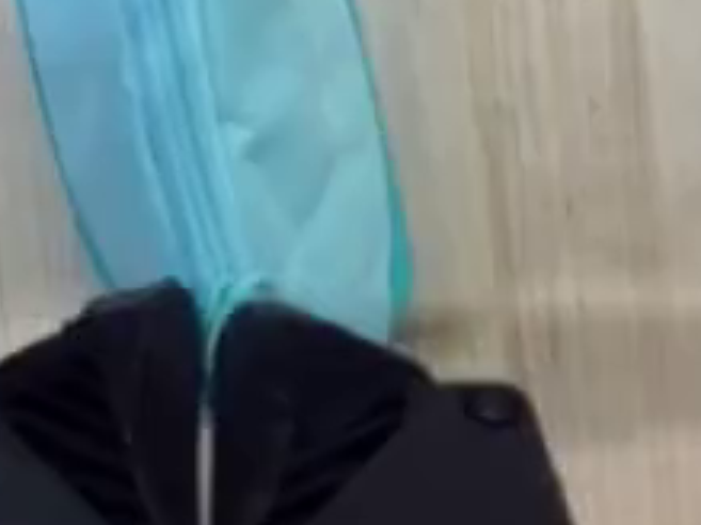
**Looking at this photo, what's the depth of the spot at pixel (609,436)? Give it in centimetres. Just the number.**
32.6

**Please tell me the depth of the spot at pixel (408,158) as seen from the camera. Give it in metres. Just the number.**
0.323

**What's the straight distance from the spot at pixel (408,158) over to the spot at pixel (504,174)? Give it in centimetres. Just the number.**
2.6

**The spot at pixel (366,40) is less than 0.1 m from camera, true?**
Nope

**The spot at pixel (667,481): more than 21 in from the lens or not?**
Nope

